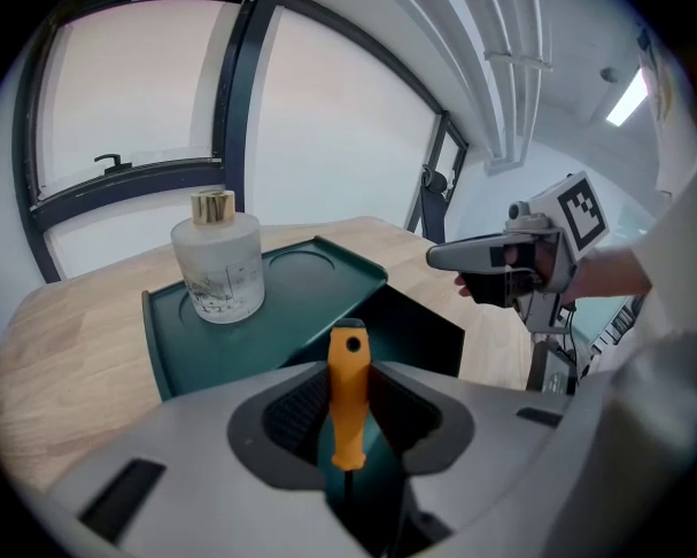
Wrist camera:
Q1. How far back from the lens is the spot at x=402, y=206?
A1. 1527 mm

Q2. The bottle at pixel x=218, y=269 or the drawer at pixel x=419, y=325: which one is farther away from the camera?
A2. the drawer

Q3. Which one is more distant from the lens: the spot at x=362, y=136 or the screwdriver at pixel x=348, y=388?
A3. the spot at x=362, y=136

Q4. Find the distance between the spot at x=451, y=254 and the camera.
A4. 154 mm

